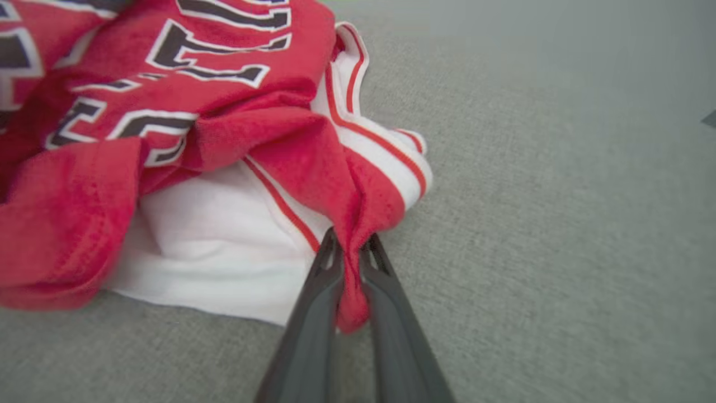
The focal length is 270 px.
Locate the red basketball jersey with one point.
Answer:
(224, 140)

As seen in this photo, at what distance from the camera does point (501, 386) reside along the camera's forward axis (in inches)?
3.35

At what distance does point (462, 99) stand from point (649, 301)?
135 millimetres

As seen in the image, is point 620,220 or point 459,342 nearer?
point 459,342

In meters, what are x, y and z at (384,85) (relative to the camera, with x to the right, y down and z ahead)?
(0.016, -0.080, 0.170)

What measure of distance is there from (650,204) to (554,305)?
9.2 cm

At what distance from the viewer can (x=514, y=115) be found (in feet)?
0.544

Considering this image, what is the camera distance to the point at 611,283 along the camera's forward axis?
0.107 m

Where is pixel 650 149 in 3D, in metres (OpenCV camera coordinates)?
(0.181, -0.040, 0.161)

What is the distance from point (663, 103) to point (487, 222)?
8.19 inches

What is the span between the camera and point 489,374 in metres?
0.087

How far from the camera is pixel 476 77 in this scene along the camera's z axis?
0.187m

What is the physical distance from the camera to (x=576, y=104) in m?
0.180

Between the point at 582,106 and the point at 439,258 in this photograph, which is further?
the point at 582,106

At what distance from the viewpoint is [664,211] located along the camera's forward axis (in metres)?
0.131

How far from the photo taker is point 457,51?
8.04 inches

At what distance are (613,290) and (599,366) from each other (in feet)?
0.108

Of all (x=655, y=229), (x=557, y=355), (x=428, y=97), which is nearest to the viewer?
(x=557, y=355)
